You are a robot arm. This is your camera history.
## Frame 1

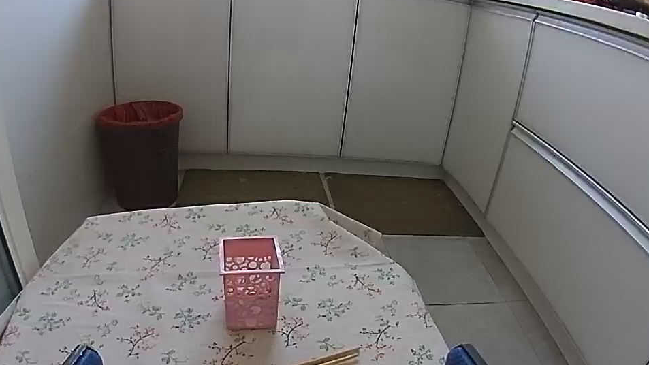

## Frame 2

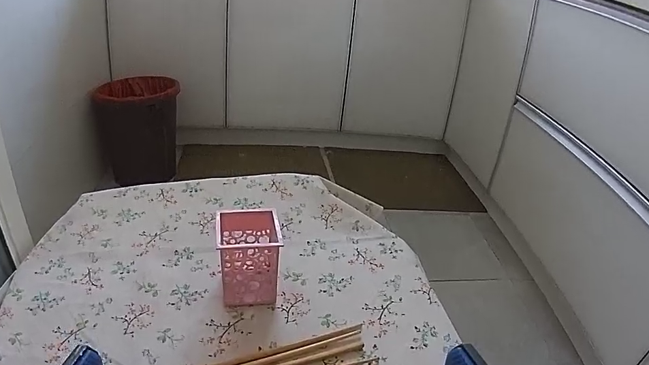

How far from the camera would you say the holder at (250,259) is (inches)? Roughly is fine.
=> 19 inches
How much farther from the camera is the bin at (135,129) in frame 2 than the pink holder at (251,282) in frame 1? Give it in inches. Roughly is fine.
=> 24 inches
